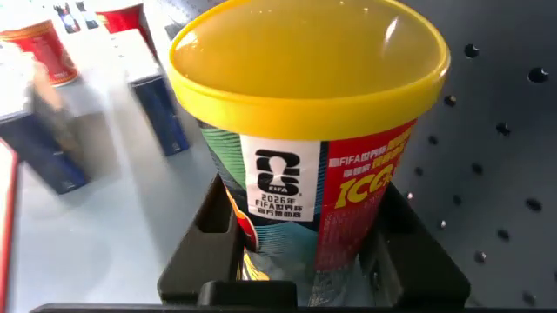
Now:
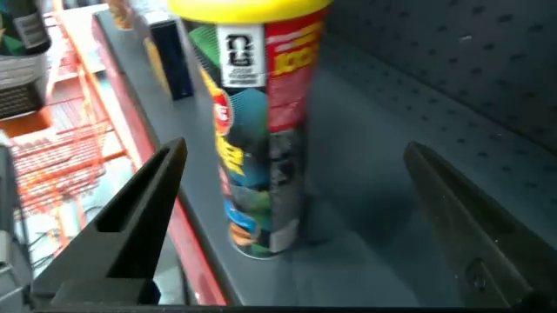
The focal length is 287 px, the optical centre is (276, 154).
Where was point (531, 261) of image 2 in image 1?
on the gripper
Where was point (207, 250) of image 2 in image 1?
out of view
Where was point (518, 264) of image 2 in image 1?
on the gripper
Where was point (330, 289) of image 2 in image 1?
out of view
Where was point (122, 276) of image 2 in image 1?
on the gripper
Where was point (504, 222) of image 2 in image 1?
on the gripper
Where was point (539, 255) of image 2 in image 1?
on the gripper
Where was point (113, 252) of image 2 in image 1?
on the gripper
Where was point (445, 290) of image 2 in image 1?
out of view
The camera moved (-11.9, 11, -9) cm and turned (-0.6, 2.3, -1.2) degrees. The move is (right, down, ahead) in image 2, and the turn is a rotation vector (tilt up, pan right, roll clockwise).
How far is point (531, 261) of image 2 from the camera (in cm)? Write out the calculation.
Same point in image 1: it moves with the camera, so can't triangulate
Depth by eye ≈ 6.6 cm
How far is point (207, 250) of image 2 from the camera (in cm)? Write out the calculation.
Same point in image 1: out of view, so can't triangulate
Depth by eye ≈ 26.1 cm
